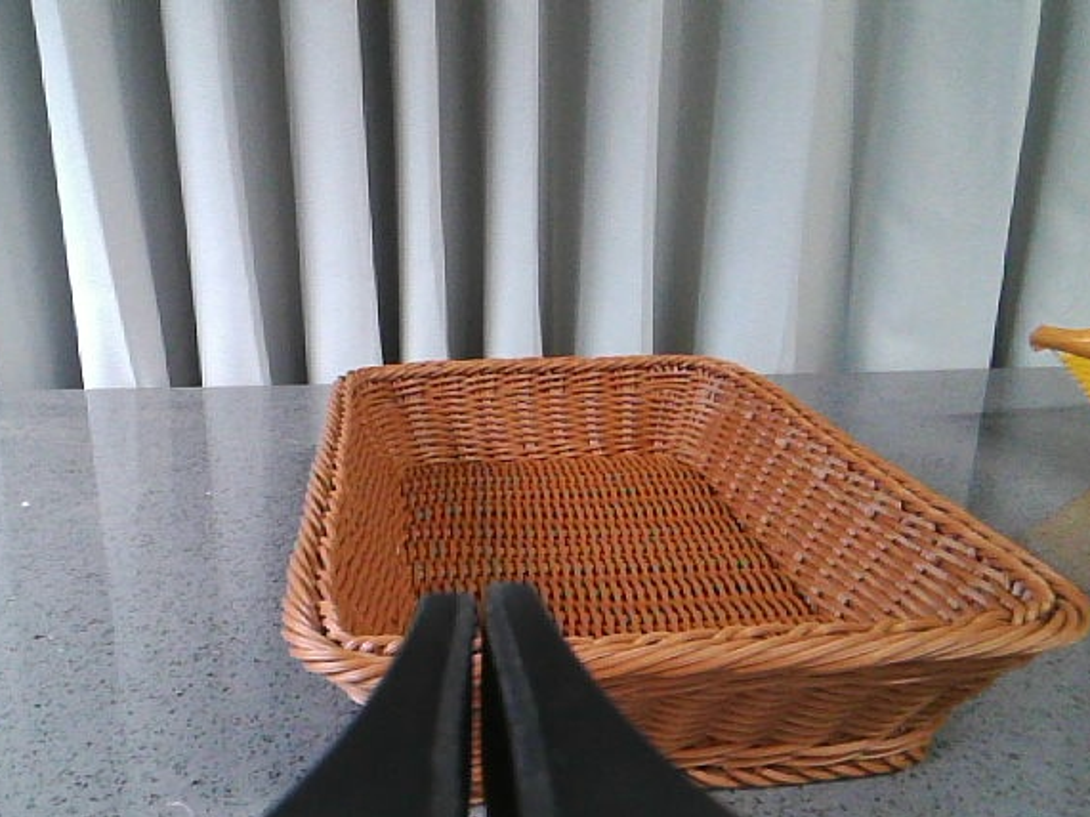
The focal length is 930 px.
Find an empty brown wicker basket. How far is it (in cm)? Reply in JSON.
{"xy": [646, 659], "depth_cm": 24.9}
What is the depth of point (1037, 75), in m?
0.704
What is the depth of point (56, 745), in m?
0.322
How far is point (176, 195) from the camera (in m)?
0.738
